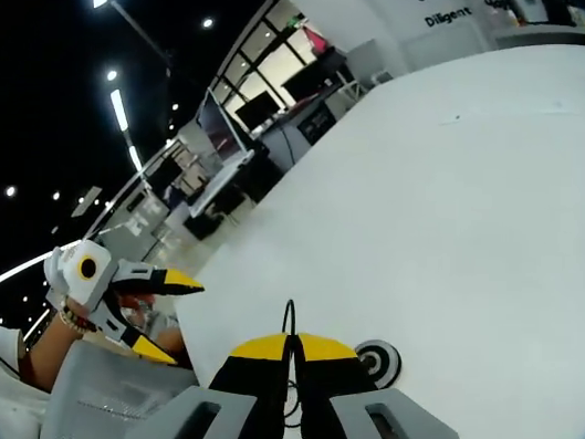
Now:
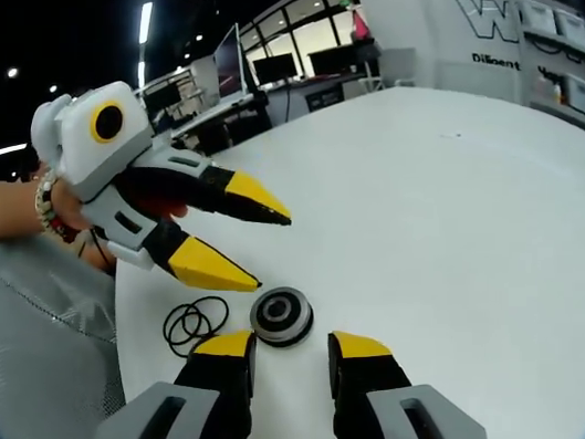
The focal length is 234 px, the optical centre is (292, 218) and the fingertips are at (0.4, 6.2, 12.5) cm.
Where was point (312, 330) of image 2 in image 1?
[400, 375]
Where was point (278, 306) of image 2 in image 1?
[369, 361]
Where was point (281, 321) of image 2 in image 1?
[375, 373]
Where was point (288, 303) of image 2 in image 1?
[377, 356]
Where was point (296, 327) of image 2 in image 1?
[389, 375]
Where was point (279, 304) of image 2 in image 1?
[369, 359]
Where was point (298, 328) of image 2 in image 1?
[389, 375]
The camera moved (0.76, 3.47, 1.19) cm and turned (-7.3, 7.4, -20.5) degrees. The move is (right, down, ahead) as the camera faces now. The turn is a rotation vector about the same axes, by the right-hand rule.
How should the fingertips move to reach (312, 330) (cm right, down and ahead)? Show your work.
In image 1: (400, 375)
Lens distortion: too large to triangulate
Depth by eye ≈ 14.7 cm
Right of the camera ≈ 1.3 cm
Down from the camera ≈ 7.7 cm
Offset = (right, down, depth) − fingertips = (1.3, 7.7, 14.7) − (0.4, 6.2, 12.5) = (0.9, 1.5, 2.2) cm
Would the fingertips close on that exact spot? no
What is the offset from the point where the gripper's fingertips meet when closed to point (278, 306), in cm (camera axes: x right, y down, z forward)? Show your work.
In image 1: (369, 361)
Lens distortion: too large to triangulate
Depth by eye ≈ 14.8 cm
Right of the camera ≈ -1.0 cm
Down from the camera ≈ 5.9 cm
Offset = (right, down, depth) − fingertips = (-1.0, 5.9, 14.8) − (0.4, 6.2, 12.5) = (-1.4, -0.3, 2.3) cm
Would the fingertips close on that exact spot? no
